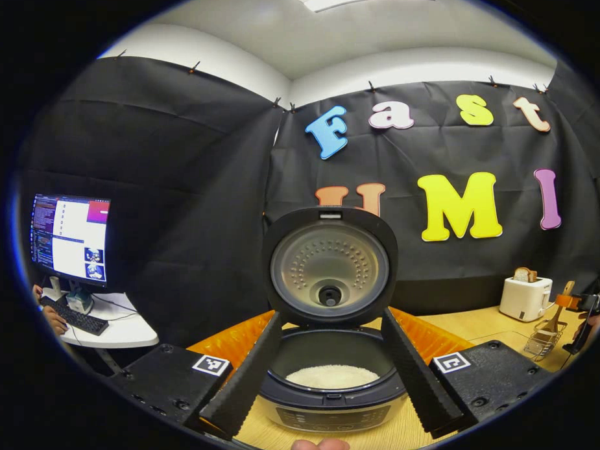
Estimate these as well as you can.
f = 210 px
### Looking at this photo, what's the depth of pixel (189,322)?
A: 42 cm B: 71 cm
B

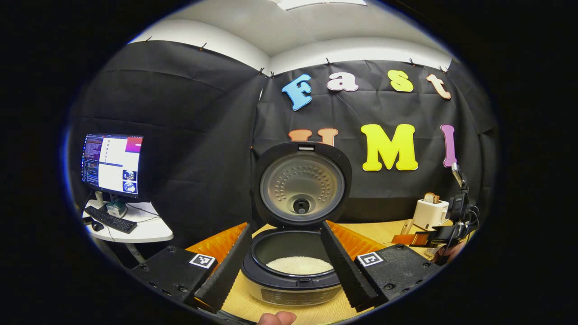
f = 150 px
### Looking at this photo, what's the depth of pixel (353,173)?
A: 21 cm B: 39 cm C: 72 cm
C

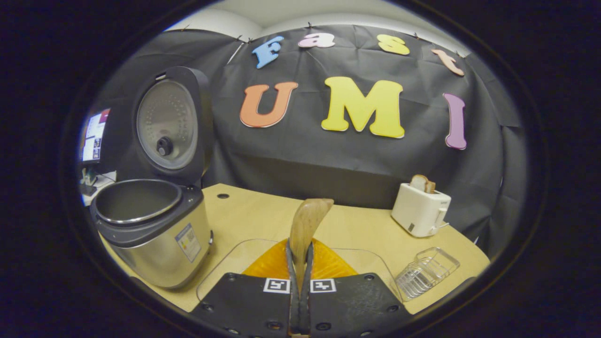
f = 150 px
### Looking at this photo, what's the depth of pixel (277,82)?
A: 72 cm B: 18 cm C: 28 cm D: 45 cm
A

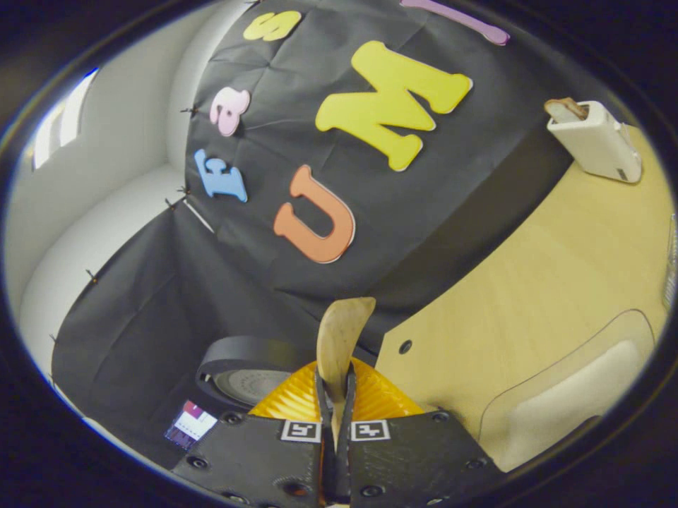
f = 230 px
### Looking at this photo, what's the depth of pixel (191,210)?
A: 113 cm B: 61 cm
A

